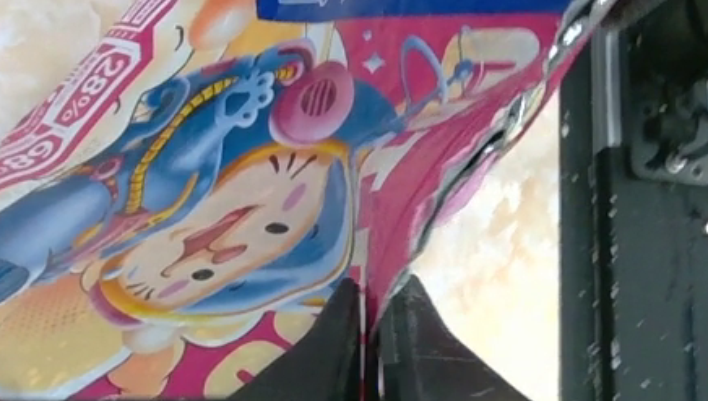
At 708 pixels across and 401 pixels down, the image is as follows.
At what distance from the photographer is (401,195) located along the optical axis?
0.155m

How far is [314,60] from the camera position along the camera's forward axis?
240 mm

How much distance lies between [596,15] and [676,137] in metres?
0.380

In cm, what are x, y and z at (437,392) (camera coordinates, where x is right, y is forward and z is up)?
(1.1, 8.8, -2.4)

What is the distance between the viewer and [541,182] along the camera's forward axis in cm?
47.3

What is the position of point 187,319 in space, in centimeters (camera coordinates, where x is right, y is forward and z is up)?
(-4.1, 17.7, -3.0)

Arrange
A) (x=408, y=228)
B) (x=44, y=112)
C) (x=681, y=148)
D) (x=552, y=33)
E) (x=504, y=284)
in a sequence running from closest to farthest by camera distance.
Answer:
(x=408, y=228) → (x=552, y=33) → (x=44, y=112) → (x=504, y=284) → (x=681, y=148)

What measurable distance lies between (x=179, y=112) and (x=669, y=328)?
14.48 inches

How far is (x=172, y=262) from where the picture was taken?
202 mm

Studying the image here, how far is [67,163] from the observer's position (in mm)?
280

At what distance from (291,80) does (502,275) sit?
25.6cm

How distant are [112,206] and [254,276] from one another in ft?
0.275

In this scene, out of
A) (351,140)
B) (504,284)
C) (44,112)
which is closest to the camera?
(351,140)

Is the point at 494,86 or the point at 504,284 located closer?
the point at 494,86

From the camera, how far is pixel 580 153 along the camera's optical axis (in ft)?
1.638

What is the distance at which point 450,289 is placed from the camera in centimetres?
44.1

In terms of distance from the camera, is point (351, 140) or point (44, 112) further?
point (44, 112)

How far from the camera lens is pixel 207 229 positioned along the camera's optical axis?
0.694 feet

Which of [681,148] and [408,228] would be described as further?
[681,148]

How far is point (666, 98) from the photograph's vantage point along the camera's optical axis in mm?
495

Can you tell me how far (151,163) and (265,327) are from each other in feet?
0.375

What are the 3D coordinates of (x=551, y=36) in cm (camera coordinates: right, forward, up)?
(4.8, 16.9, 4.0)

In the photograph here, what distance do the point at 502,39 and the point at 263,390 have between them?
0.124 metres
